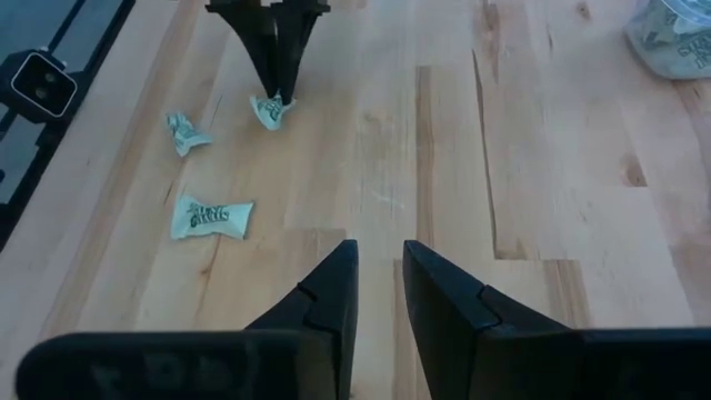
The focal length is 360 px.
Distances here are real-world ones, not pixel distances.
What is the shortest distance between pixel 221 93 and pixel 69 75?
6.29 inches

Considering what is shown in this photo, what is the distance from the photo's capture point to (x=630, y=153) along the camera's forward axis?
0.214m

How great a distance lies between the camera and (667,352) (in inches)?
1.38

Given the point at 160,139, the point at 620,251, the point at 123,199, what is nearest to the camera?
the point at 620,251

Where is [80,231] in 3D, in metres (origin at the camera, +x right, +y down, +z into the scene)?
(-0.205, 0.026, 0.272)

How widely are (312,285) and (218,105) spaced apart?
0.270 metres

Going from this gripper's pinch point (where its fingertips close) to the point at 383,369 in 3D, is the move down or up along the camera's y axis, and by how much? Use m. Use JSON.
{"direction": "down", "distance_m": 0.071}

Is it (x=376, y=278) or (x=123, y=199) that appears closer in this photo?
(x=376, y=278)

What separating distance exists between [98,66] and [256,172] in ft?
0.806

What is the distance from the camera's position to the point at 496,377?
0.186 ft

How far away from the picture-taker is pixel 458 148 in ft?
0.787

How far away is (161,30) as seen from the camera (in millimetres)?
376

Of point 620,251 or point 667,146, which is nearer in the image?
point 620,251

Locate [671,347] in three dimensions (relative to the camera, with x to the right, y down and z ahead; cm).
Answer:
(3.1, 1.5, 3.5)

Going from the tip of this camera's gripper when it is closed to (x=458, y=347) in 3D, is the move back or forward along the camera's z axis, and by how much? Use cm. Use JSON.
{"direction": "back", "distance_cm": 4.0}

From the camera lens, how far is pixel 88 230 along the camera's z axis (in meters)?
0.271

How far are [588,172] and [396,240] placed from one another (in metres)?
0.122

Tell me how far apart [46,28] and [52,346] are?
2854 millimetres

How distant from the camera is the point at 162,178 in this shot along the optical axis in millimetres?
280

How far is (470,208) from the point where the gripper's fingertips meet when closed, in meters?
0.126

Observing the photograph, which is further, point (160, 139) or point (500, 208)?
point (160, 139)

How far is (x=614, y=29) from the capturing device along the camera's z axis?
0.260 m

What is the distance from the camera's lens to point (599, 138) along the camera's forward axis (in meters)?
0.223

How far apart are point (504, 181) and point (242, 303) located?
17.7 centimetres

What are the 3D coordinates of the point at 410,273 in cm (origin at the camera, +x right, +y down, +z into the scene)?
(1.6, 2.1, 9.8)

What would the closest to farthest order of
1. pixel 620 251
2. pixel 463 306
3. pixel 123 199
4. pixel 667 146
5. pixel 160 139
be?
pixel 463 306 → pixel 620 251 → pixel 667 146 → pixel 123 199 → pixel 160 139

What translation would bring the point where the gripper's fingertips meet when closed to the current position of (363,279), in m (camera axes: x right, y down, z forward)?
(-0.003, 0.030, 0.103)
